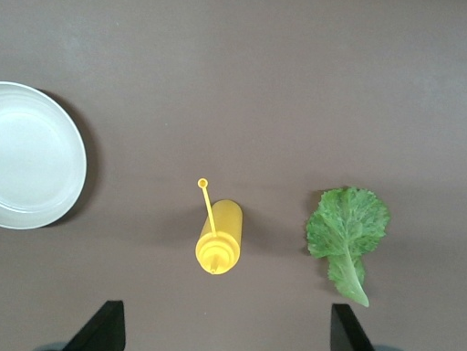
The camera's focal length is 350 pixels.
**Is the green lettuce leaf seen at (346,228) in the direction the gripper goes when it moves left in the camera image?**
no

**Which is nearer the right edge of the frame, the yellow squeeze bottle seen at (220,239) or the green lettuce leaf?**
the green lettuce leaf

